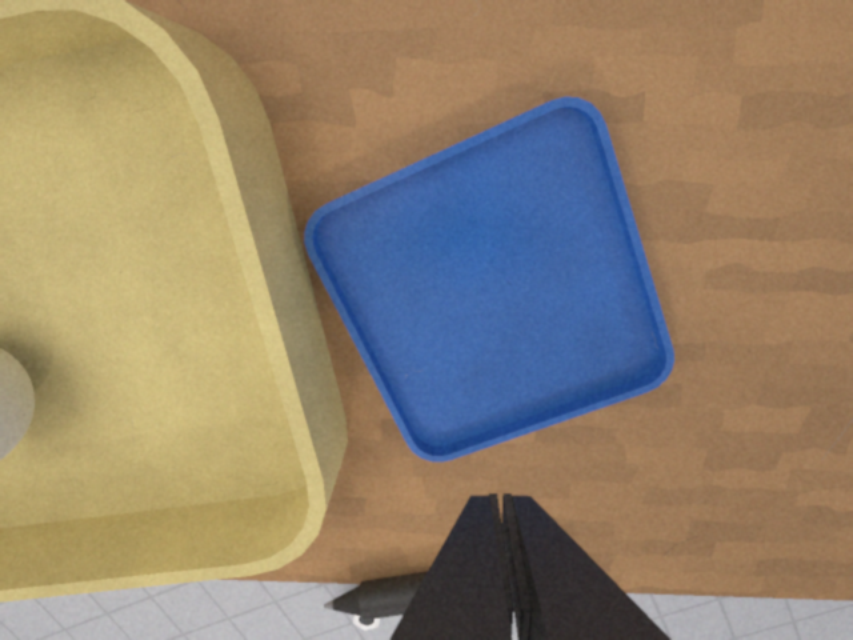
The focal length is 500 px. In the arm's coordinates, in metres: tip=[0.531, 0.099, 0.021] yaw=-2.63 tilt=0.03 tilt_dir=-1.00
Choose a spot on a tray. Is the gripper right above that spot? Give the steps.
Tray: pixel (497, 283)
Spot straight below the gripper: (472, 320)
Gap right in the image ≈ 0.010 m
Gap up in the image ≈ 0.015 m
Image right, in the arm's axes = (cos(yaw), sin(yaw)) = (cos(-2.63), sin(-2.63)) = (-0.872, -0.490)
Image up, in the arm's axes = (-sin(yaw), cos(yaw)) = (0.490, -0.872)
Move = gap right × image right + gap up × image up = 0.010 × (-0.872, -0.490) + 0.015 × (0.490, -0.872) = (-0.001, -0.018) m
New position = tip + move = (0.531, 0.099) + (-0.001, -0.018) = (0.530, 0.081) m
Length of the move = √((-0.001)² + (-0.018)²) = 0.018 m
Lined up (within 0.02 m)? 0.018 < 0.02, so yes
